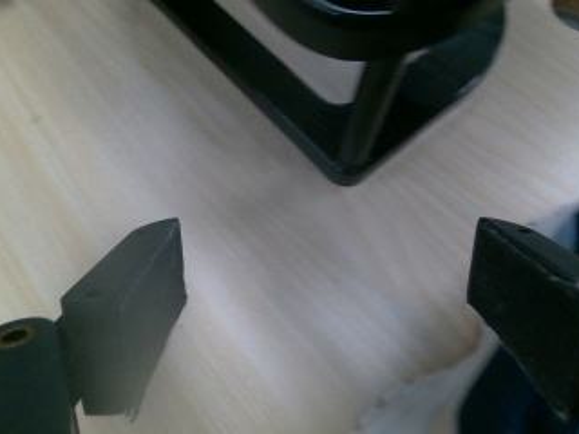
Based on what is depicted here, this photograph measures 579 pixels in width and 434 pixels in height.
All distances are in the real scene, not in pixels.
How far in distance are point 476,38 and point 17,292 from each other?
30.3cm

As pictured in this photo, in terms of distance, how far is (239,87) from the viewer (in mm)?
242

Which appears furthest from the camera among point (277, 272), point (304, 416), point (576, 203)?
point (576, 203)

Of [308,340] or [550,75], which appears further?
[550,75]

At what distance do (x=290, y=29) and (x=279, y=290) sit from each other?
116mm

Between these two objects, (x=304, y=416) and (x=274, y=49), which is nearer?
(x=304, y=416)

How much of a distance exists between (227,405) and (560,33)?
0.33 metres

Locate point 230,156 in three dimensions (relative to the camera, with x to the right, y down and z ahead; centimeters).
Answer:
(-3.3, -3.4, 22.3)

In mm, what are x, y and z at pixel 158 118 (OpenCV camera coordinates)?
(-77, -58, 231)

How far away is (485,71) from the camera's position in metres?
0.25

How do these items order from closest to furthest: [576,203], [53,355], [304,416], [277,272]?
[53,355] → [304,416] → [277,272] → [576,203]

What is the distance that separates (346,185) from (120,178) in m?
0.12

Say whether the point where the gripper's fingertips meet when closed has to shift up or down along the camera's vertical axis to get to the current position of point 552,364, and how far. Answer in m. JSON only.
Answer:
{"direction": "down", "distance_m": 0.021}

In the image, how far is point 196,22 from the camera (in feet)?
0.83

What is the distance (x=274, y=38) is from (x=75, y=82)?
0.420 feet

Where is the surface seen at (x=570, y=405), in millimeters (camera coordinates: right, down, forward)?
(49, 33, 68)

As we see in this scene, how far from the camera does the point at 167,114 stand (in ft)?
0.76

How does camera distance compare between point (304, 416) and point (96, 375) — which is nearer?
point (96, 375)

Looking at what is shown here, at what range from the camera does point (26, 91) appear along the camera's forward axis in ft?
0.77

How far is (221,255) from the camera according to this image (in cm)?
19.8

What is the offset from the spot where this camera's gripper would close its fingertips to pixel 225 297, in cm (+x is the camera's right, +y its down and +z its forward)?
(-4.0, 3.2, 7.8)

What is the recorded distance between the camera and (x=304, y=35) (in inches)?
5.58

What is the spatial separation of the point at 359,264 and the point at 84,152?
16.3cm

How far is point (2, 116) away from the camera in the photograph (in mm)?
225

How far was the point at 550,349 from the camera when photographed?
0.235 feet

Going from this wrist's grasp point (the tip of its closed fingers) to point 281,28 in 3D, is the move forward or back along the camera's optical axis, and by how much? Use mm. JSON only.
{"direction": "forward", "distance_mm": 34}

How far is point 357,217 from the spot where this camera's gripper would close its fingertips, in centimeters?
10.3
